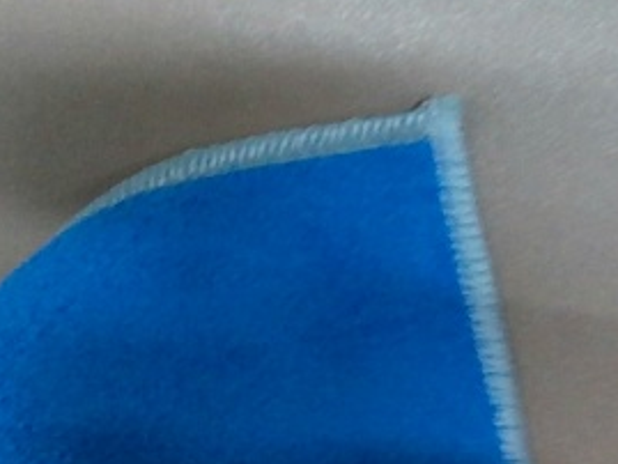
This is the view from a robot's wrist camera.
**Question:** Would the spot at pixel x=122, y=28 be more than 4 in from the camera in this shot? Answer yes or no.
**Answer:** yes

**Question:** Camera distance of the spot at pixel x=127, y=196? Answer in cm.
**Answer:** 17.4 cm

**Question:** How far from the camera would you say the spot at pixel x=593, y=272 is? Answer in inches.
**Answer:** 7.3 in

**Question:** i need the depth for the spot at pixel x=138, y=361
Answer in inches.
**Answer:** 6.3 in

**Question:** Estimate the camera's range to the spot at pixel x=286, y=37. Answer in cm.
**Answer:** 17.9 cm

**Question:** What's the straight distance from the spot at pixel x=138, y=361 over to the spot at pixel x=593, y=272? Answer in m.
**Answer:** 0.094 m

